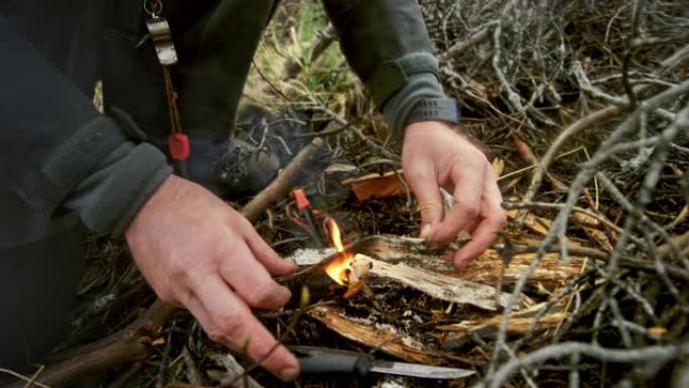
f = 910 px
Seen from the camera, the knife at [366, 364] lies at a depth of 87.0 cm.
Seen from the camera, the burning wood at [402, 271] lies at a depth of 98.2 cm.
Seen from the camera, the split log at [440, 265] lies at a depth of 100.2 cm.
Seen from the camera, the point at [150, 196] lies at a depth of 85.9 cm.
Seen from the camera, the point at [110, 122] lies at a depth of 87.5 cm.
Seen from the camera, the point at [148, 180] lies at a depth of 85.7 cm.
